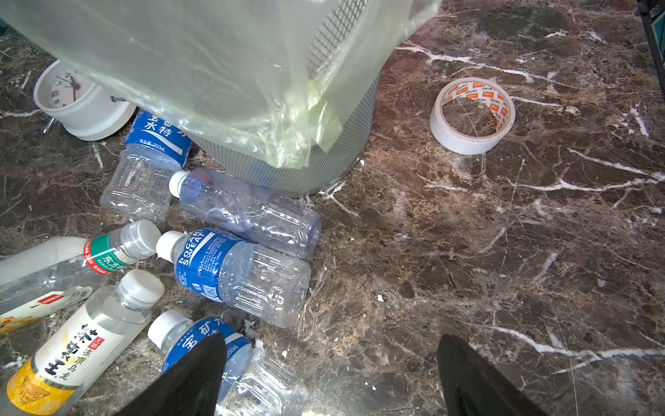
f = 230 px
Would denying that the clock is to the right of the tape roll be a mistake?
No
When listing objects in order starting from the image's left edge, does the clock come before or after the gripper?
Before
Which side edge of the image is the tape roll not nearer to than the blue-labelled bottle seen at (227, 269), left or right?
Left
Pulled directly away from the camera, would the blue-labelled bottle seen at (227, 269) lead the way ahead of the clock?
No
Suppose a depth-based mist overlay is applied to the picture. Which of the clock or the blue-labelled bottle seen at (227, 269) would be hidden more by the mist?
The clock
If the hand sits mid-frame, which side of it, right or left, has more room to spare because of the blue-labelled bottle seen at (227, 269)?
Right
